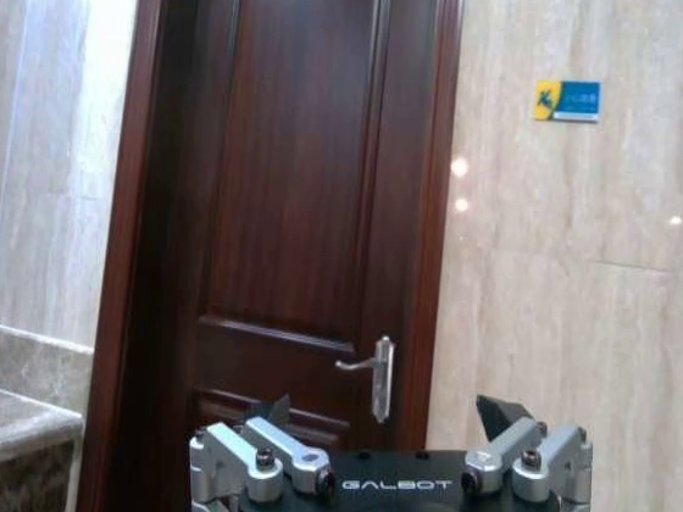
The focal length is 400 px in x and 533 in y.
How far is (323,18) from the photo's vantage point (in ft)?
3.42

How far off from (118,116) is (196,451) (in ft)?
3.70

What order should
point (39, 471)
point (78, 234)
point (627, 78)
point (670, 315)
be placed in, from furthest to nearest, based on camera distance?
point (78, 234)
point (39, 471)
point (627, 78)
point (670, 315)

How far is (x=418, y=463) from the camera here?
0.428 feet

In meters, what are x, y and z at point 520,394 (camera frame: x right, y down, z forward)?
(0.347, 0.201, 0.742)

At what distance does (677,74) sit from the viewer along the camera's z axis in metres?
0.72

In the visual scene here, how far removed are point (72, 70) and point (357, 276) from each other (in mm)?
903

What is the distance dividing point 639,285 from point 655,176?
0.16 metres

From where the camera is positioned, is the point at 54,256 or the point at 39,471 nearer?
the point at 39,471

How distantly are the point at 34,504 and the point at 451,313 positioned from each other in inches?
39.05

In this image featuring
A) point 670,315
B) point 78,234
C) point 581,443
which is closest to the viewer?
point 581,443

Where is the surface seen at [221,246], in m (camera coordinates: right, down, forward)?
(-0.316, -0.017, 1.063)

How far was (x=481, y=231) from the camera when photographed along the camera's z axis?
2.606ft

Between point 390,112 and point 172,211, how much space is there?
620mm

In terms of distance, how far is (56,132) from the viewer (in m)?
1.13

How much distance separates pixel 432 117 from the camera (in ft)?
2.71

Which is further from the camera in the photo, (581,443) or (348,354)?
(348,354)

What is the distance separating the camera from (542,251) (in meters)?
0.76

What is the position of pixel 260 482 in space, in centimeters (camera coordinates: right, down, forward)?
(-2.5, 5.2, 12.0)

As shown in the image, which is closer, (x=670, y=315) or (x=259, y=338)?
(x=670, y=315)

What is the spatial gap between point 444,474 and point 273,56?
1069mm

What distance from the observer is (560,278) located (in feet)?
2.44

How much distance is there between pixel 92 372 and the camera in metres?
0.99
